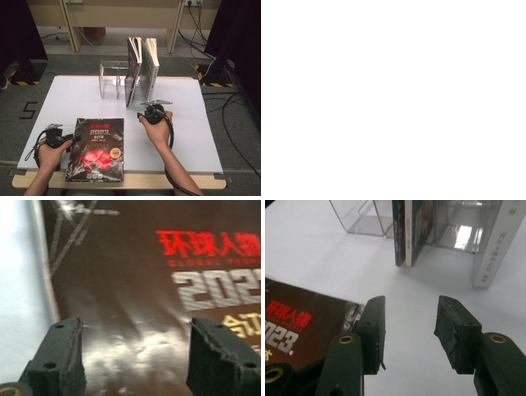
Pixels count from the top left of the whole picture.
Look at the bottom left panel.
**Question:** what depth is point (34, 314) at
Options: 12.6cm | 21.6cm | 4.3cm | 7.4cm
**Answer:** 12.6cm

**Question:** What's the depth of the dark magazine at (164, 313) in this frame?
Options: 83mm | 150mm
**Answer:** 150mm

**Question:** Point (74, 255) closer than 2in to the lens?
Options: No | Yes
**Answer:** No

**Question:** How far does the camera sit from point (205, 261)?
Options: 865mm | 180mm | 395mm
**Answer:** 180mm

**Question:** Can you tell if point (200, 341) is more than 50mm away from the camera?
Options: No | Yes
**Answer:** Yes

